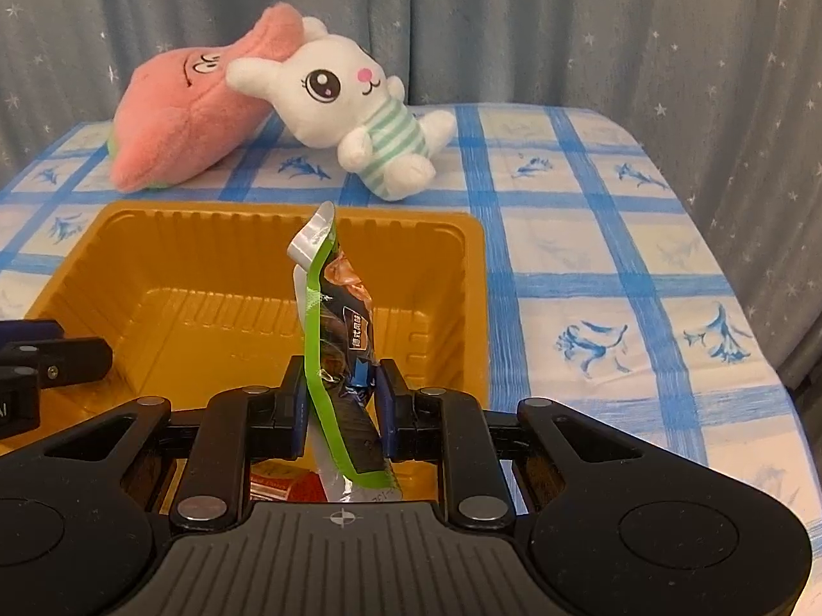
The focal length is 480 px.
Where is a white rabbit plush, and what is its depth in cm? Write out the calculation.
Location: (330, 93)
Edge pixels: (284, 60), (435, 171)
Size in the image = sqrt((435 - 284)^2 + (171 - 60)^2) = 187 px
Actual size ≈ 15.1 cm
Distance = focal length * actual size / size in the image = 480 * 15.1 / 187 = 38.8 cm
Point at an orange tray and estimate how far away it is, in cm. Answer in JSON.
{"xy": [188, 287], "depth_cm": 34.7}
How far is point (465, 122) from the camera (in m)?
0.53
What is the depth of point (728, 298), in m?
0.29
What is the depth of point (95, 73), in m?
0.64
